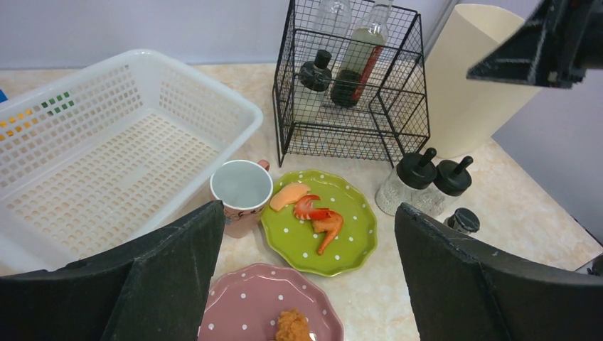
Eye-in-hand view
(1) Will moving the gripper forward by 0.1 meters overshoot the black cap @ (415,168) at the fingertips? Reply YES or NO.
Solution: NO
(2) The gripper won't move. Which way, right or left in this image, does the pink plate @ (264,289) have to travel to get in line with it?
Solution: right
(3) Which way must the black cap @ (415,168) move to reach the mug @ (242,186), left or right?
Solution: left
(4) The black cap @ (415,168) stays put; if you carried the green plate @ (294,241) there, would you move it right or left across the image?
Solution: right
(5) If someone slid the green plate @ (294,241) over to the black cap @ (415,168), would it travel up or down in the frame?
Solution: up
